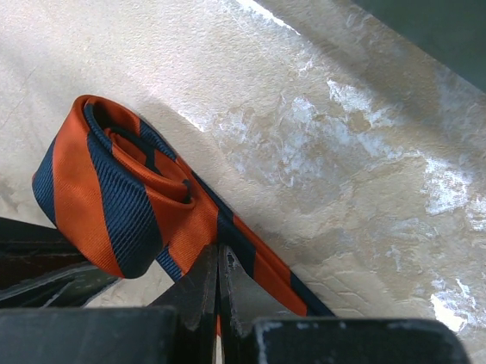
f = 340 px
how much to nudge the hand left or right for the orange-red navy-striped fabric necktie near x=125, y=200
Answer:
Left 3.3 centimetres.
